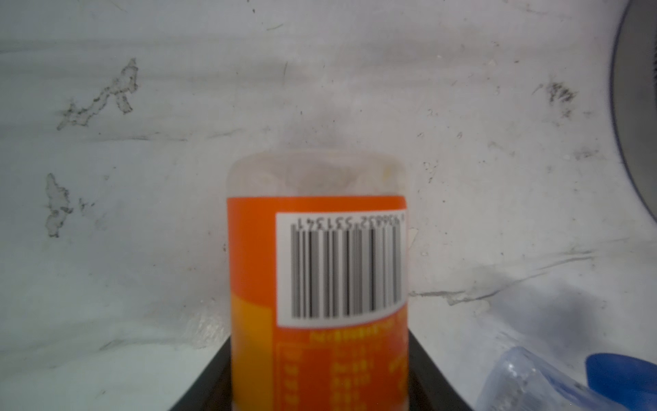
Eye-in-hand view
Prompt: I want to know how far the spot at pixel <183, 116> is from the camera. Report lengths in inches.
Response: 4.6

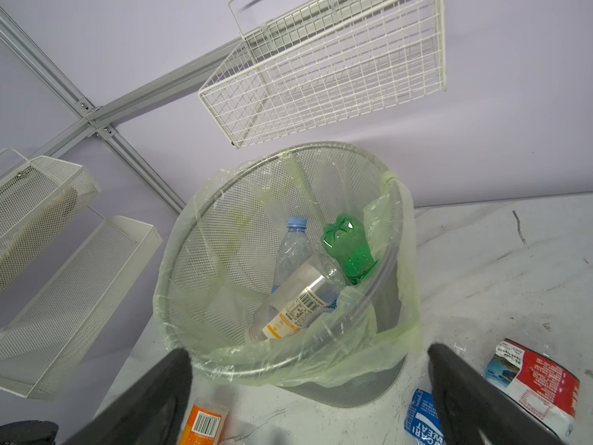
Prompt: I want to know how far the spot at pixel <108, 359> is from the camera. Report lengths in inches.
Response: 25.2

